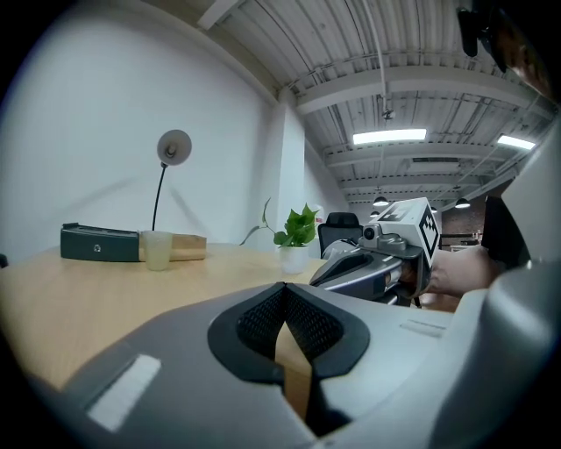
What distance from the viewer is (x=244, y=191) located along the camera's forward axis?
1197 millimetres

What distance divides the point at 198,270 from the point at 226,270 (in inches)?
3.16

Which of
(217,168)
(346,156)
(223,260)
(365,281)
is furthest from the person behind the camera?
(346,156)

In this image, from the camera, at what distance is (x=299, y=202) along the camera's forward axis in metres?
1.55

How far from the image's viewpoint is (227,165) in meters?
1.03

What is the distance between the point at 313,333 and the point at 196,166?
3.569 ft

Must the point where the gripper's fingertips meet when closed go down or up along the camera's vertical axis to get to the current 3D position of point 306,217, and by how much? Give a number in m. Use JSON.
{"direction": "up", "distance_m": 0.063}

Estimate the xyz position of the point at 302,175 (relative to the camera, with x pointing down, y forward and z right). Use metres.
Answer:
(-0.583, 1.643, 0.262)

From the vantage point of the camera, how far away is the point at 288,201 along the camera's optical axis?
1.37 metres

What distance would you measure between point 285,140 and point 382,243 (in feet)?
4.94

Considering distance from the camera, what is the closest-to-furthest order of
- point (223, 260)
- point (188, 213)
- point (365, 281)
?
point (365, 281) → point (223, 260) → point (188, 213)

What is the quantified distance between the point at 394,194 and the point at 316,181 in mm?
3642

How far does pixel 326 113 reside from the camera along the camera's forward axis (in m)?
1.89

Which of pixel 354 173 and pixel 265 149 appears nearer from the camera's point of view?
pixel 265 149

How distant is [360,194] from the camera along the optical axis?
4.61 meters

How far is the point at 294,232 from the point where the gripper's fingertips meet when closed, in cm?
27.7

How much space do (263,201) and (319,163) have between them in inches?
88.06

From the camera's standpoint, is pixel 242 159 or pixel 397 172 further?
pixel 397 172

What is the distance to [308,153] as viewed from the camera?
2.45m

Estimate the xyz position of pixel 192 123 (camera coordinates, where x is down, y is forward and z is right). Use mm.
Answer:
(-726, 734, -668)

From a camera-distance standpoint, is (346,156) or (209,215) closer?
(209,215)

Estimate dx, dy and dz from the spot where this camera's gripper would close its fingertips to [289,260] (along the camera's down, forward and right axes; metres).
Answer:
(0.065, 0.270, 0.013)

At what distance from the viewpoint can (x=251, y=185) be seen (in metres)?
1.25

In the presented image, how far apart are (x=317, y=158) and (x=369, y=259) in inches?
117.94

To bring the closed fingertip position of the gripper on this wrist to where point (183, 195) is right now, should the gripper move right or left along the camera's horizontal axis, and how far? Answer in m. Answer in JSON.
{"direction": "left", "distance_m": 0.668}

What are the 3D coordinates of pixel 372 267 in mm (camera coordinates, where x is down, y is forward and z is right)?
(49, 121, 96)

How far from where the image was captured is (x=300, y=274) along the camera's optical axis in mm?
389
